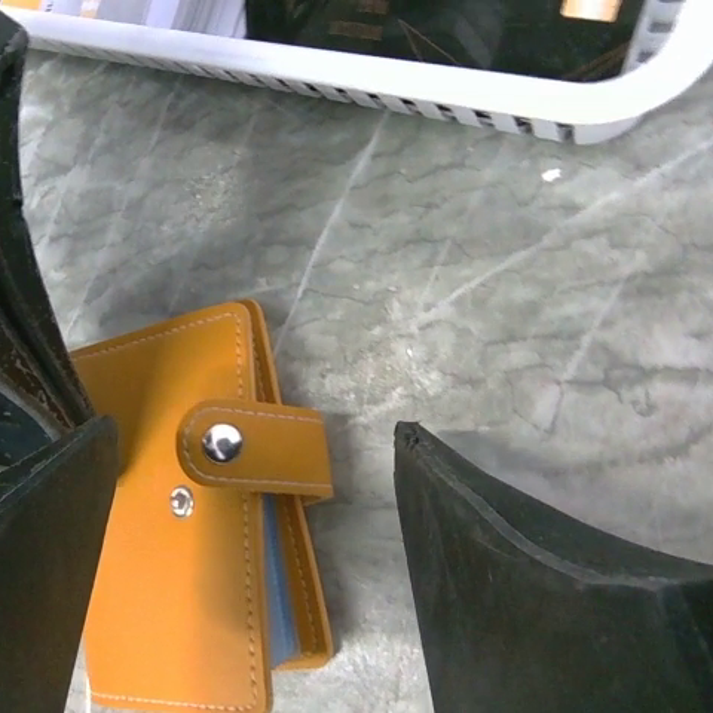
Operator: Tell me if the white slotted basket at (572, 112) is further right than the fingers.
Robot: yes
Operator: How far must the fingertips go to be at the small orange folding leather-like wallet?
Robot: about 0.050 m
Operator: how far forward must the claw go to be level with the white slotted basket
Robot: about 0.032 m
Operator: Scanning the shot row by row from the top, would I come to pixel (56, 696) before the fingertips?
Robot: no
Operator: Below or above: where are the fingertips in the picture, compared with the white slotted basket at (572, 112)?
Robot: below
